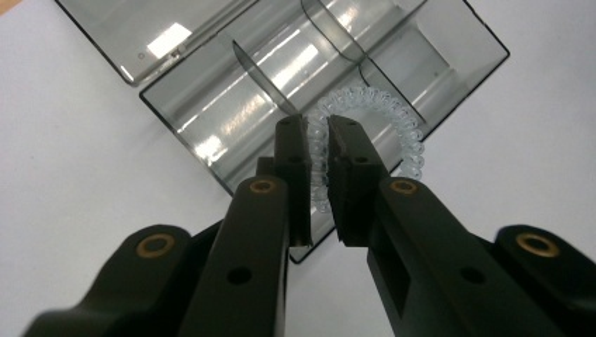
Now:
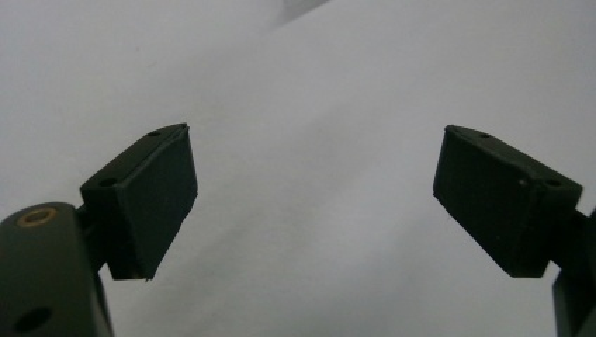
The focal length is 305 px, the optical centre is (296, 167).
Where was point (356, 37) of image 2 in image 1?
[355, 278]
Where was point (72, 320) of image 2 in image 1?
on the gripper
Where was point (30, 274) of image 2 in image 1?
on the gripper
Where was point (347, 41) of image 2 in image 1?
[347, 285]
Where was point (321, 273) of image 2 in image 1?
out of view
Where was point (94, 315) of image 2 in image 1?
on the gripper
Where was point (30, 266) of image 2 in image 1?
on the gripper
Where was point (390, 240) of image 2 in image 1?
out of view
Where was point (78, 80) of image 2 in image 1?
out of view
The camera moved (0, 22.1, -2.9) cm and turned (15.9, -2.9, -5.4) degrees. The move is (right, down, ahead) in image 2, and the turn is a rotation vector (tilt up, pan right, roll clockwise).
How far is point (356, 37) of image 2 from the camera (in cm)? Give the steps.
Same point in image 1: (355, 278)
Lens distortion: small
Corrected for the turn = (355, 278) rotated by (-15.9, 2.9, 5.4) degrees = (365, 397)
Shift in y = 397 - 37 = 360 px
Pixels from centre = 397 - 167 = 230 px
Depth = (focal length * move down - pixels from centre * move ahead) / shift = (305 * 22.1 - 230 * (-2.9)) / 360 = (6740.5 - (-667)) / 360 = 7407.5 / 360 = 20.6 cm
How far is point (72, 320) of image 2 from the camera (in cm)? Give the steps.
Same point in image 1: it moves with the camera, so can't triangulate
Estimated depth ≈ 4.4 cm
